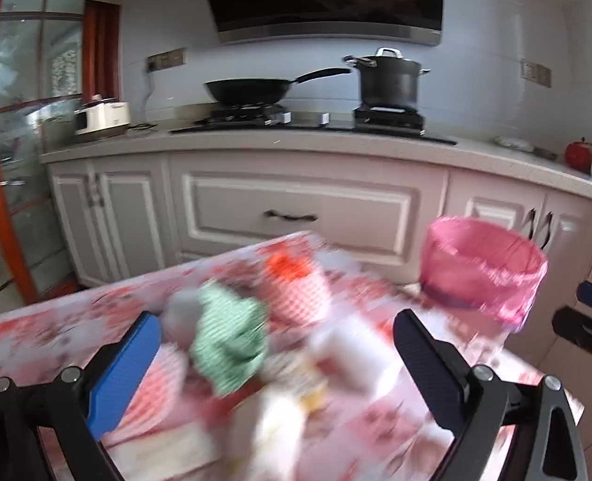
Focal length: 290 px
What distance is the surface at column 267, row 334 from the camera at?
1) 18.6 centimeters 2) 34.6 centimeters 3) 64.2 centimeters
2)
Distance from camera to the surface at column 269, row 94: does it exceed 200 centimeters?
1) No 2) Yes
1)
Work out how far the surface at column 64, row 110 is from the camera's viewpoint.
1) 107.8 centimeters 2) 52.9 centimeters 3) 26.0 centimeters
1)
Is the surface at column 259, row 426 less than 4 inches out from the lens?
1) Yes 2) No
2)
